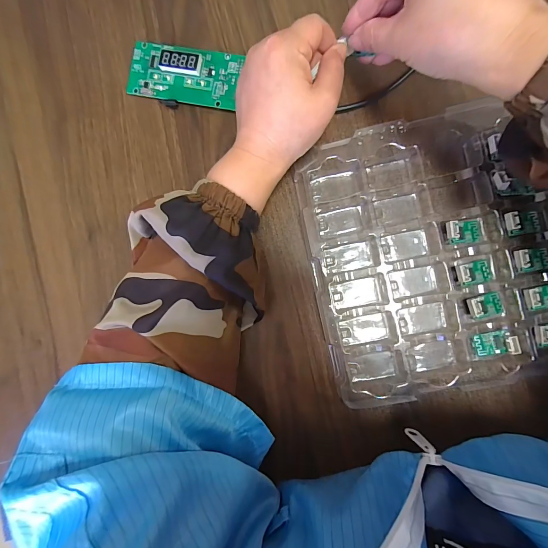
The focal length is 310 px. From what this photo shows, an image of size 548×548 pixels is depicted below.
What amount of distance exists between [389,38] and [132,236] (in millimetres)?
227

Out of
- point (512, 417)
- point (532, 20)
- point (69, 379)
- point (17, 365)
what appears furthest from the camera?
point (17, 365)

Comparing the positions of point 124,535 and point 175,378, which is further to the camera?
point 175,378

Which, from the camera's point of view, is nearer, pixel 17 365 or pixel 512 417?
pixel 512 417

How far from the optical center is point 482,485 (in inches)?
6.37

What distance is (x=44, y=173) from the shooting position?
0.281 metres

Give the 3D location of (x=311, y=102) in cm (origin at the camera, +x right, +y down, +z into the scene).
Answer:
(2.5, -11.4, 20.7)

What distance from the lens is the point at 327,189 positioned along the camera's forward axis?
259 millimetres

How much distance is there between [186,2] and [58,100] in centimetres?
14.5

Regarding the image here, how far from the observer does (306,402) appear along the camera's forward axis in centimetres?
25.5

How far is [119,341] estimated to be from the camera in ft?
0.652

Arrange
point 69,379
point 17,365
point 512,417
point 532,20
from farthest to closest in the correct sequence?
point 17,365
point 512,417
point 69,379
point 532,20

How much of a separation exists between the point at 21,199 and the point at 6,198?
0.045 ft

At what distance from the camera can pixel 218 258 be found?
200mm

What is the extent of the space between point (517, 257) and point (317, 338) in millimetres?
165

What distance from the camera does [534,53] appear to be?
0.486 feet

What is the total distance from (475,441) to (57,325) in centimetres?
34.3

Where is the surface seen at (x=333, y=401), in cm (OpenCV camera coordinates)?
(4.9, 10.5, 25.3)

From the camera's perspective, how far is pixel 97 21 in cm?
27.9

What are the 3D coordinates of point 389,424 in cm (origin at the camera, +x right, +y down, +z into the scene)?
(9.2, 12.0, 24.7)

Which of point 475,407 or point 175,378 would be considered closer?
point 175,378

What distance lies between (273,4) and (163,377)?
1.035ft

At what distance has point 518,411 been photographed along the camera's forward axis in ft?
0.783
